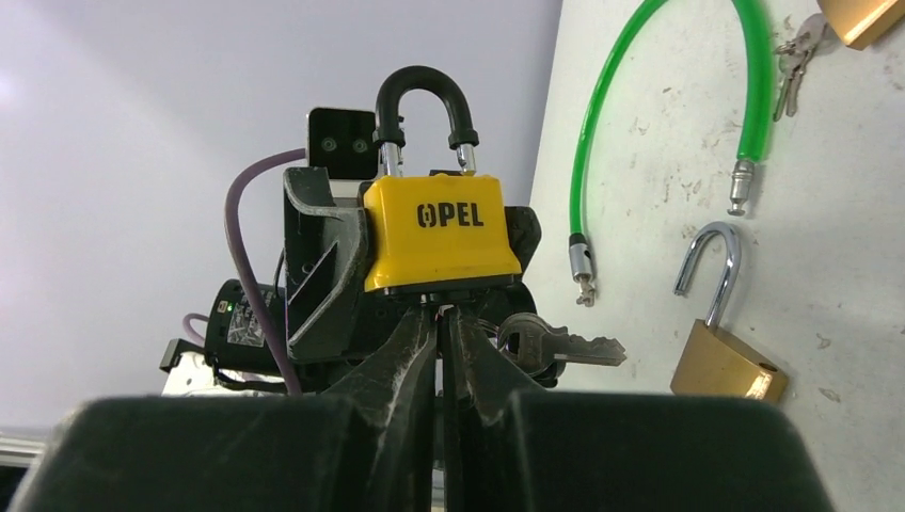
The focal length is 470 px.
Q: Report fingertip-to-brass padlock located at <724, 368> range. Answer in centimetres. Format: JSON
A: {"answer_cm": 19.6}
